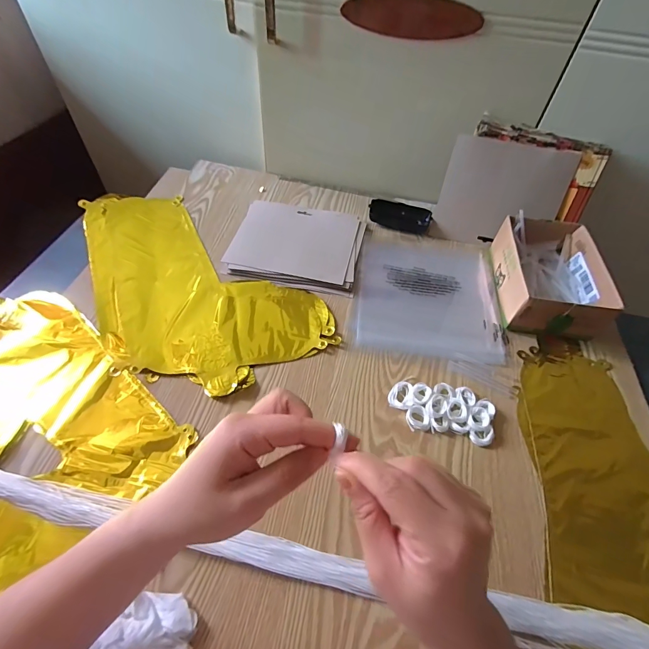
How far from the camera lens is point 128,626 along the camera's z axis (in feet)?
0.98

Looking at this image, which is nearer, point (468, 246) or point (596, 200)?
point (468, 246)

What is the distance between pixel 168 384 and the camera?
45.0cm

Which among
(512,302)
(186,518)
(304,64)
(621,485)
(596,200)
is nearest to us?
(186,518)

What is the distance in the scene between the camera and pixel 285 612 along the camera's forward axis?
0.32 m

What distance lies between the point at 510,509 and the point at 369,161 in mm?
604

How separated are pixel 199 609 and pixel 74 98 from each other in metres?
1.03

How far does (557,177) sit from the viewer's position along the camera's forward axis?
0.60 meters

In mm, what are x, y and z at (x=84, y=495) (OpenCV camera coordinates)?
(-237, 169, 361)

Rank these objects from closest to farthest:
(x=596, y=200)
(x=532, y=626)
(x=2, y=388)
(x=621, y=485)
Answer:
(x=532, y=626) < (x=621, y=485) < (x=2, y=388) < (x=596, y=200)

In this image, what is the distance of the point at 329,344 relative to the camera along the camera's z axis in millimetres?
496

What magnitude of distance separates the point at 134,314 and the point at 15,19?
0.85 metres

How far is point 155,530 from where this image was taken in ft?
0.66

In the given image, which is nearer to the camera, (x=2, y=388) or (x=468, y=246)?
(x=2, y=388)

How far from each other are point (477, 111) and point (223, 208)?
46.5cm

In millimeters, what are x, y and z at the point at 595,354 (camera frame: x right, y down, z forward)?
(382, 43, 515)

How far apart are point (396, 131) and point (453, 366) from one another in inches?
17.23

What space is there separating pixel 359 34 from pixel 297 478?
0.64m

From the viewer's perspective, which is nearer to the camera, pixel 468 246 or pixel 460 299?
pixel 460 299

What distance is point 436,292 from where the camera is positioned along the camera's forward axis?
0.57m

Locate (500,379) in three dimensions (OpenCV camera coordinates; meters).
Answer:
(0.232, 0.073, 0.480)

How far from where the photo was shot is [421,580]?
0.559 ft

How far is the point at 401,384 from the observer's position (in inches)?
18.15
